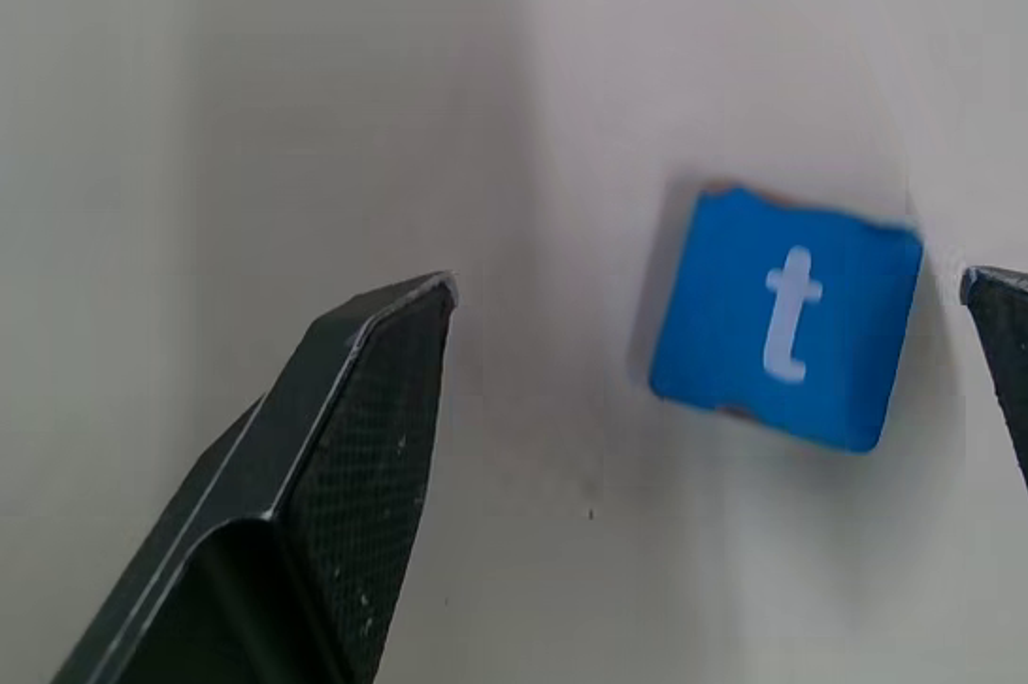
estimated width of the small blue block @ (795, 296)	3.2 cm
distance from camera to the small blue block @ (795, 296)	10.3 cm
